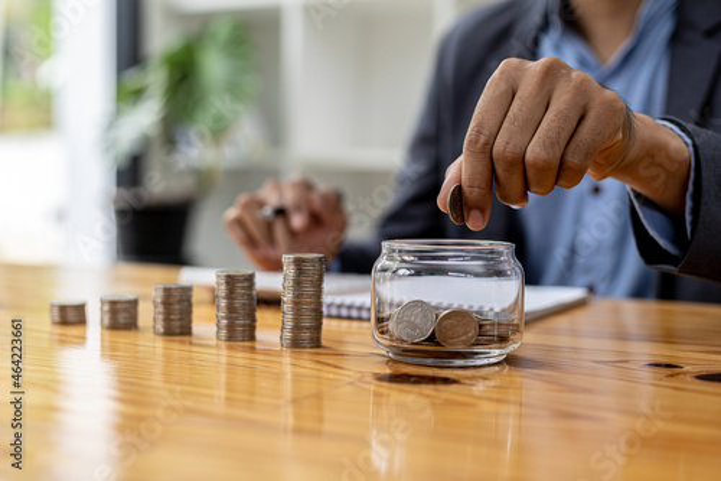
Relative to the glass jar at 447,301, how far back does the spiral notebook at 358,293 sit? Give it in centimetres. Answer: 20.0 cm.
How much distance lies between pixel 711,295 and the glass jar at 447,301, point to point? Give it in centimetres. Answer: 47.3 cm.
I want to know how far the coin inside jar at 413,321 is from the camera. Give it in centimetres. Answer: 58.8 cm.
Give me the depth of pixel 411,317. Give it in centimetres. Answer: 58.7 cm.
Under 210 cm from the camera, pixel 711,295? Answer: Yes.
